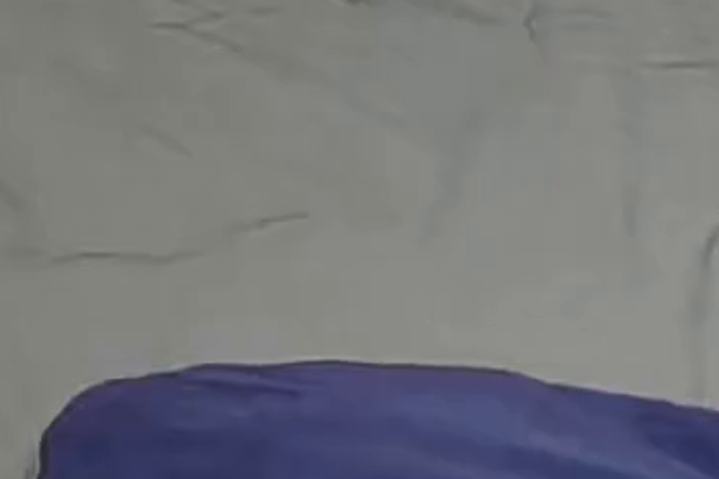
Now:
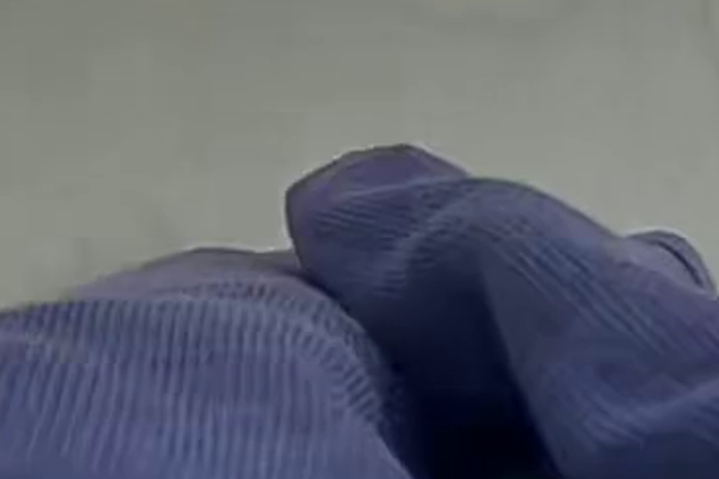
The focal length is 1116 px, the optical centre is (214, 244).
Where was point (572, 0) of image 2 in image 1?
[203, 229]
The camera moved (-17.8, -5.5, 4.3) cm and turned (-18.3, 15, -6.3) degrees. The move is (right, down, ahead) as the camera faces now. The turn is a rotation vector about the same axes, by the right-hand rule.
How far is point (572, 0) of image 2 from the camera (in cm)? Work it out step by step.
Match in image 1: (203, 229)
Lens distortion: too large to triangulate
Estimated depth ~ 27.4 cm
